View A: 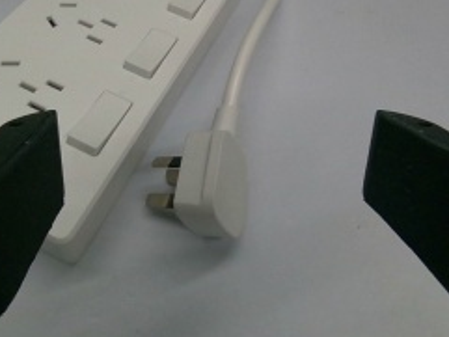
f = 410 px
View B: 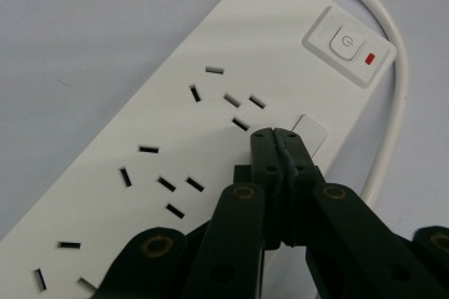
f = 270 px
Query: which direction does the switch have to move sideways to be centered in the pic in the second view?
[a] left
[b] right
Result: a
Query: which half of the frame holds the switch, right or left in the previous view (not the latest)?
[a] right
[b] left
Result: b
